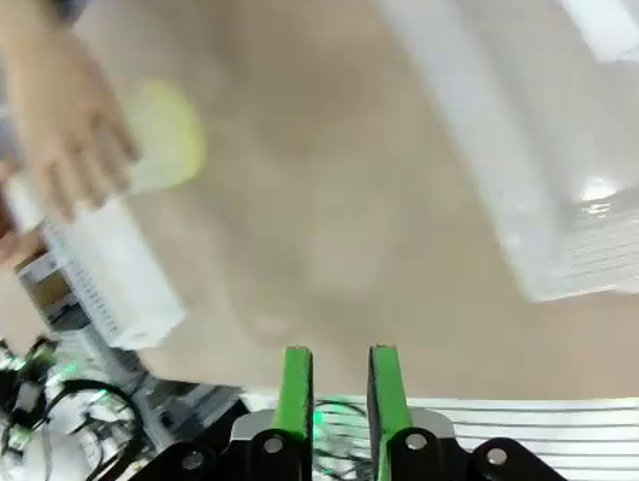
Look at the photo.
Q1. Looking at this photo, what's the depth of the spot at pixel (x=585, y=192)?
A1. 33.6 centimeters from the camera.

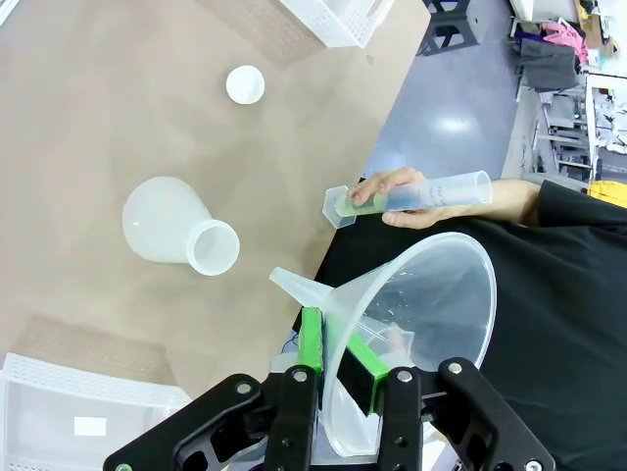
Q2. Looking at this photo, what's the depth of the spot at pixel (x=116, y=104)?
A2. 34.5 centimeters from the camera.

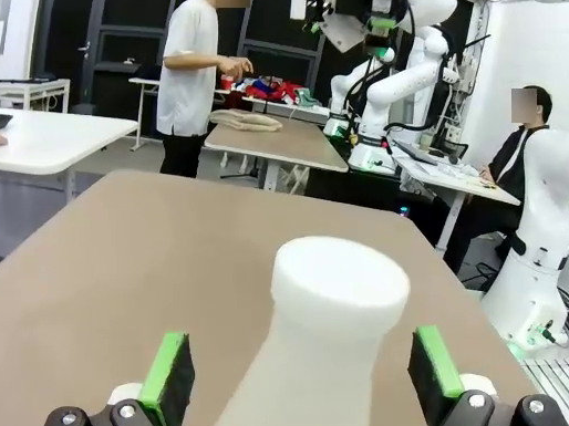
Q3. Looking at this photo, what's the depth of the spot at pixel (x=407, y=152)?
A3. 214.7 centimeters from the camera.

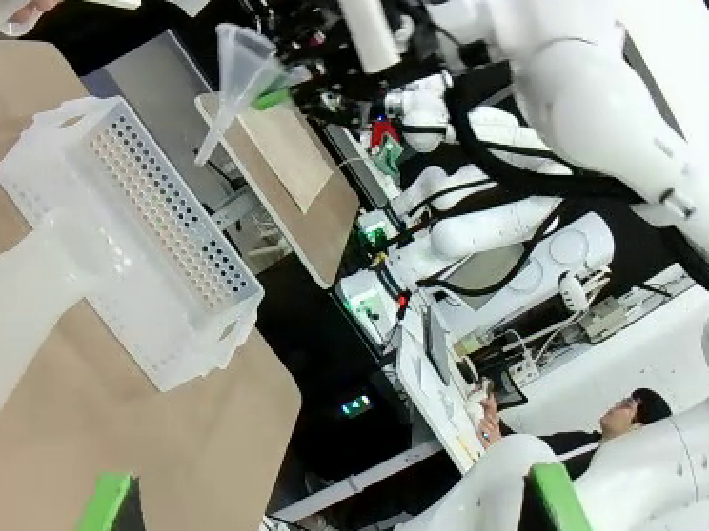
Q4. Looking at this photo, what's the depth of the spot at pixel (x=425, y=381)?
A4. 201.0 centimeters from the camera.

